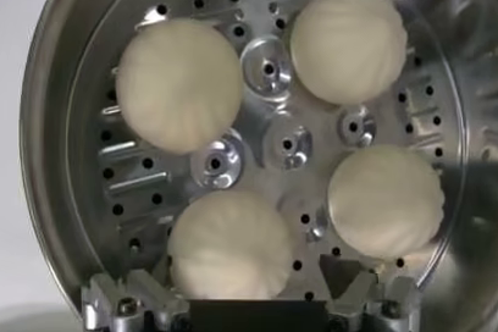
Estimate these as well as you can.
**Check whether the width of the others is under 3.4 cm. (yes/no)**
No.

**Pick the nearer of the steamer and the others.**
The steamer.

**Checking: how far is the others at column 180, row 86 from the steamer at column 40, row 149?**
About 7.4 cm.

